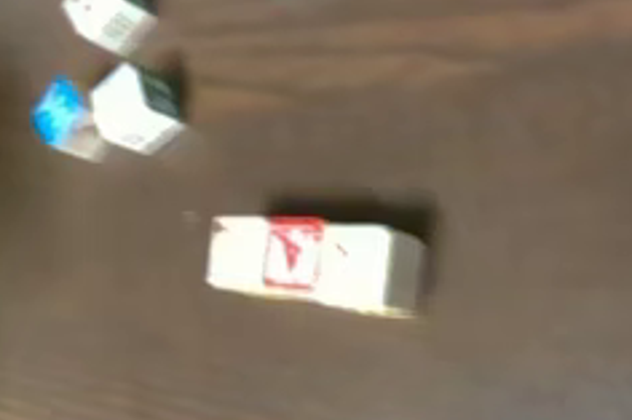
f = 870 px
(1) If the robot visits the blue-faced cube near column 65, row 124 first and then the block near column 285, row 258, which way does it travel between them, left or right?
A) left
B) right
Solution: B)
(2) If the block near column 285, row 258 and the blue-faced cube near column 65, row 124 traded places, would the blue-faced cube near column 65, row 124 end up to the left or right of the block near column 285, row 258?
A) left
B) right
Solution: B)
